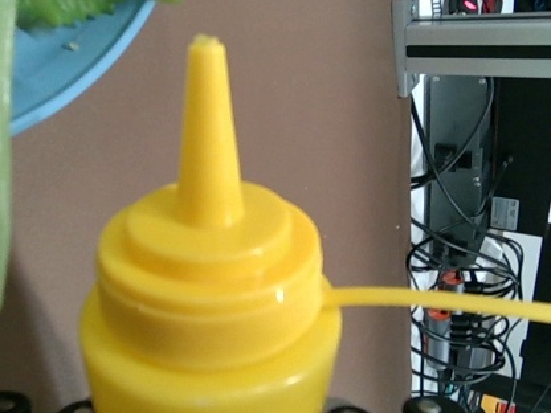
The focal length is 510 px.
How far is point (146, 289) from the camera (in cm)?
7.7
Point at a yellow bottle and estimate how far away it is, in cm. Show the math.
Position in the image: (211, 335)
Endpoints: (98, 269), (321, 269)
Apparent span = 321 - 98 = 223 px
Physical span ~ 3.7 cm
Depth = focal length * physical span / apparent span = 510 * 3.7 / 223 = 8.5 cm
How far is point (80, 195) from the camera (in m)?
0.167
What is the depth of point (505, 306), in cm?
11.1
